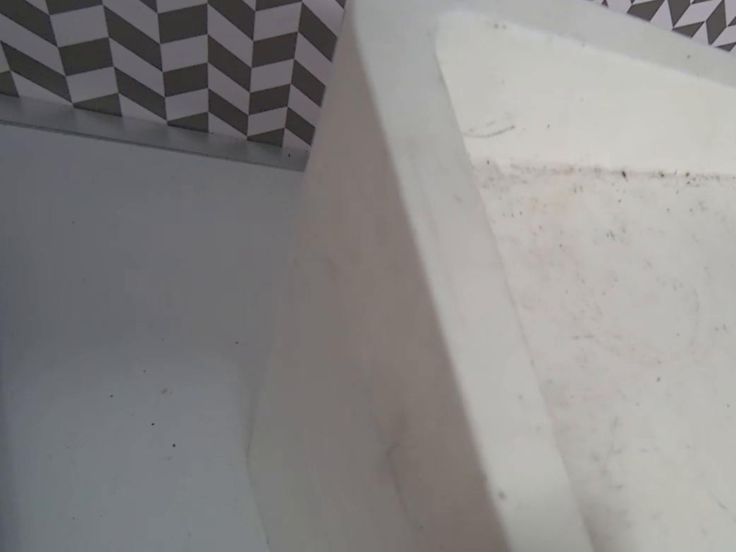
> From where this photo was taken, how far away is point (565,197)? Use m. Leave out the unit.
0.140
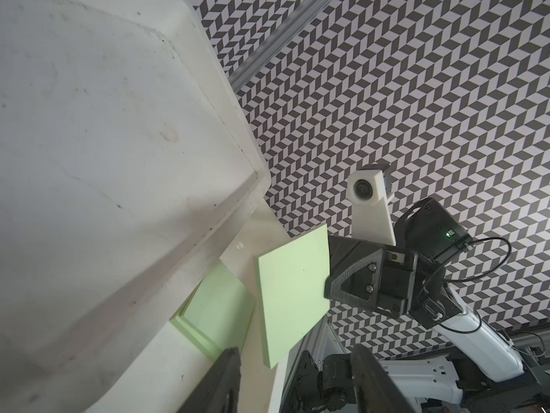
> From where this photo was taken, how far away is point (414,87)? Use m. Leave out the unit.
0.591
